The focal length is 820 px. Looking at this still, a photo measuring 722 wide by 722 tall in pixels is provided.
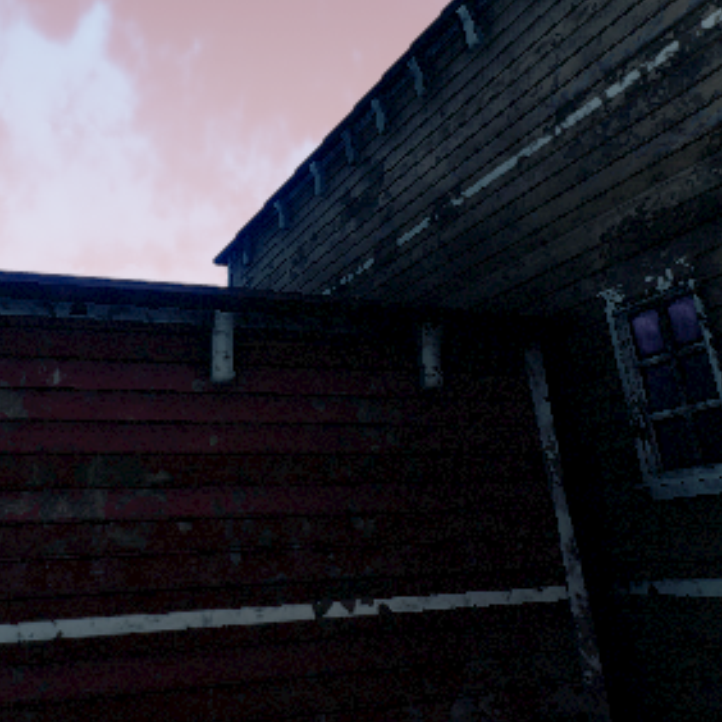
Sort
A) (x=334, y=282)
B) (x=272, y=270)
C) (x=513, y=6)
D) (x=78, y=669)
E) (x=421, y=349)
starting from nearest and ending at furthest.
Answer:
(x=78, y=669) → (x=421, y=349) → (x=513, y=6) → (x=334, y=282) → (x=272, y=270)

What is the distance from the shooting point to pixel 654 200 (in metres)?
6.96

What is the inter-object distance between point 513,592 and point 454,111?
5291 mm

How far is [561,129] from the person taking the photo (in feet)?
25.8

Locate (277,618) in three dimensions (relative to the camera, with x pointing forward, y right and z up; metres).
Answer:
(5.87, -0.60, -1.68)

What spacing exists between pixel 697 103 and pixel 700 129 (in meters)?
0.21

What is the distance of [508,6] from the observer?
337 inches

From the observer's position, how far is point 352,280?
458 inches

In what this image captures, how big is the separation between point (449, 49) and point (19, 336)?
253 inches

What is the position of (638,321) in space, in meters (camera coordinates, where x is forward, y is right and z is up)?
(15.23, 4.76, 0.81)

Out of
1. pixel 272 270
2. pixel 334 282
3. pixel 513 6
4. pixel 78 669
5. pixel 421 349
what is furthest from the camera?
pixel 272 270

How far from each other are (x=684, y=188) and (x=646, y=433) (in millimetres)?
1985

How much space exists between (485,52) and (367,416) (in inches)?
185

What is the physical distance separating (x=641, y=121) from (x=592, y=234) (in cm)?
106

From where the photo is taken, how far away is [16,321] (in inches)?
214

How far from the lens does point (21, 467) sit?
5.27 m

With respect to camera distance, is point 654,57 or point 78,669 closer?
point 78,669

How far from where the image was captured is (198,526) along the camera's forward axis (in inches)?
227

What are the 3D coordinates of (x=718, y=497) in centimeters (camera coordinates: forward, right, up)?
(661, 252, -91)

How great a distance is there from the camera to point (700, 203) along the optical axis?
21.7ft

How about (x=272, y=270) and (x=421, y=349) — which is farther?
(x=272, y=270)

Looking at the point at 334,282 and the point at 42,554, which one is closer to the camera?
the point at 42,554

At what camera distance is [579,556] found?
7.83 m
